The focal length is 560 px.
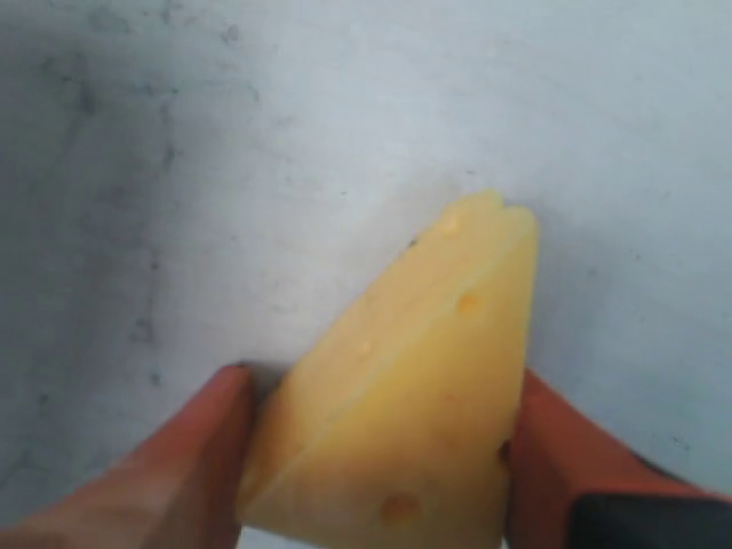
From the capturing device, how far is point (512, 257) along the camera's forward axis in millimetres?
91

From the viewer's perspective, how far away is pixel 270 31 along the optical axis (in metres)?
0.11

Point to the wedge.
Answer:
(458,310)

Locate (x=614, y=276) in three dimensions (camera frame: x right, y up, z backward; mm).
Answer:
(57, -6, -129)

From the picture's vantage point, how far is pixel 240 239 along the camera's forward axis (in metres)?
0.12

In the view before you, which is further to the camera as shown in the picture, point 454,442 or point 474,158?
point 474,158

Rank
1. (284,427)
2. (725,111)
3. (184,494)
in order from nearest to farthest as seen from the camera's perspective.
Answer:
(184,494)
(284,427)
(725,111)

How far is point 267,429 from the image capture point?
0.11m

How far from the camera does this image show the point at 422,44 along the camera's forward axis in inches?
4.41

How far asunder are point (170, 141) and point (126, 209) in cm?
1.6

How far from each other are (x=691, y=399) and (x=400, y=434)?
0.291 feet

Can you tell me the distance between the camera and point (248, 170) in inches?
4.42

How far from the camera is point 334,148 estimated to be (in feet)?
0.37

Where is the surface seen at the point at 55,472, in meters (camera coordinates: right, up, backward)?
(-0.065, -0.047, -0.120)

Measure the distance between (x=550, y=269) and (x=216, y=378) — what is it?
75 millimetres

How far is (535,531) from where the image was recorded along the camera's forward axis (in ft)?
0.28

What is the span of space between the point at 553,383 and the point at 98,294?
0.10m

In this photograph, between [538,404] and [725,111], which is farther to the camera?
[725,111]
